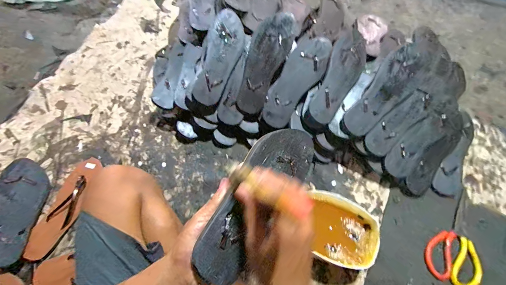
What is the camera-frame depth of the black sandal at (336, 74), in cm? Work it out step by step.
Edges: (355, 21), (307, 131)
Physical size across the line of sight: about 29.8 cm
Size in pixels = sqrt((355 - 307)^2 + (131 - 21)^2) = 120 px
Focal length: about 250 px
Distance = focal length * physical size / size in pixels = 250 * 29.8 / 120 = 62.1 cm
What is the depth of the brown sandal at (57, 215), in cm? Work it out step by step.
Edges: (98, 159), (29, 261)
Physical size across the line of sight: about 30.0 cm
Size in pixels = sqrt((98 - 29)^2 + (261 - 159)^2) = 123 px
Distance = focal length * physical size / size in pixels = 250 * 30.0 / 123 = 61.0 cm
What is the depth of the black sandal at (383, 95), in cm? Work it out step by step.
Edges: (417, 45), (351, 135)
Physical size across the line of sight: about 27.0 cm
Size in pixels = sqrt((417 - 351)^2 + (135 - 45)^2) = 112 px
Distance = focal length * physical size / size in pixels = 250 * 27.0 / 112 = 60.3 cm
